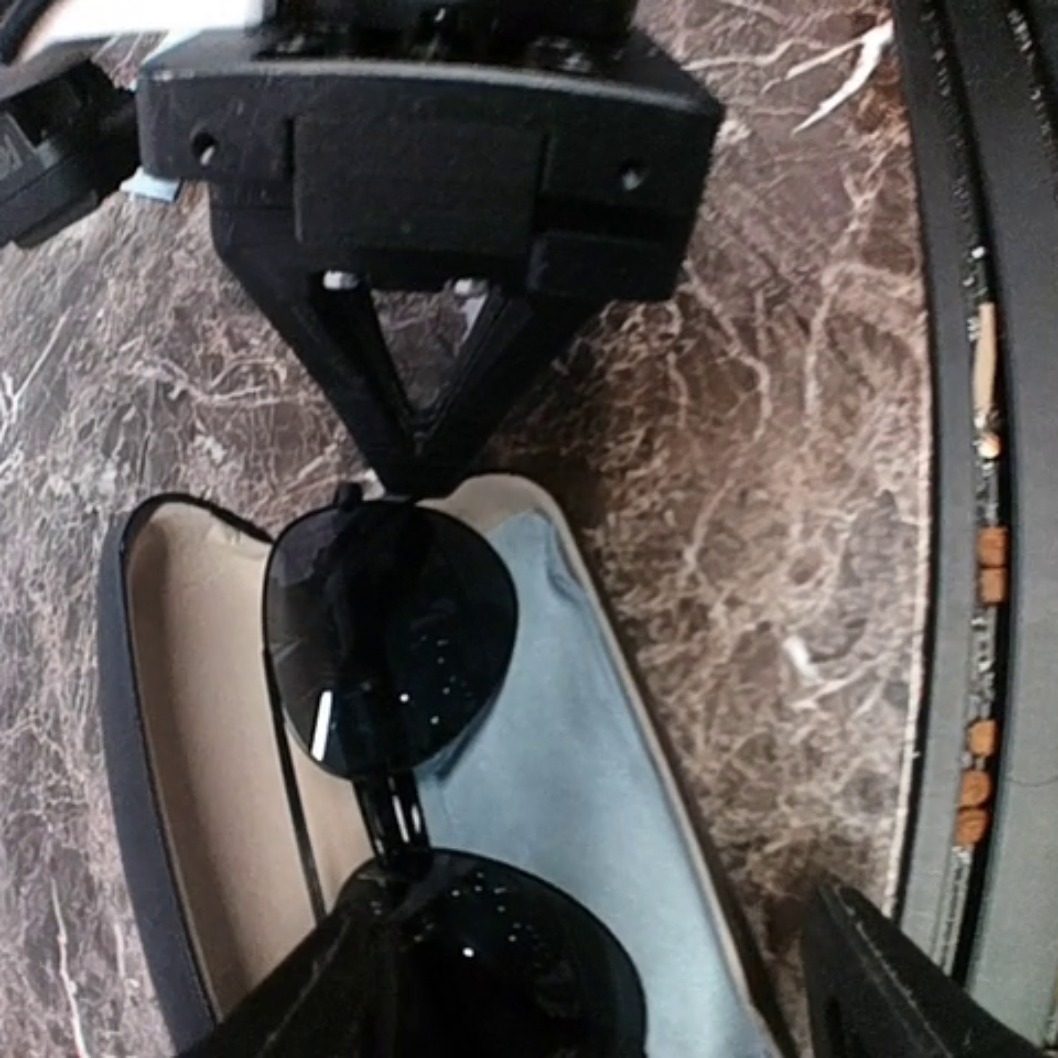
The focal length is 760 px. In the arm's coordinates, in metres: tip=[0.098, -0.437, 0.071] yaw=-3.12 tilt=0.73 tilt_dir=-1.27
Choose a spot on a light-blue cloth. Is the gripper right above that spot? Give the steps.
Light-blue cloth: pixel (554, 792)
Where the gripper would land: (655, 879)
Gap right in the picture ≈ -0.021 m
Gap up in the picture ≈ 0.017 m
Picture right, in the arm's axes = (cos(yaw), sin(yaw)) = (cos(-3.12), sin(-3.12)) = (-1.000, -0.022)
Picture up, in the arm's axes = (-sin(yaw), cos(yaw)) = (0.022, -1.000)
Move = gap right × picture right + gap up × picture up = -0.021 × (-1.000, -0.022) + 0.017 × (0.022, -1.000) = (0.021, -0.017) m
Goal = tip + move = (0.098, -0.437) + (0.021, -0.017) = (0.119, -0.454) m
Distance to move = √(0.021² + (-0.017)²) = 0.027 m
Lined up (within 0.02 m)? 0.027 ≥ 0.02, so no
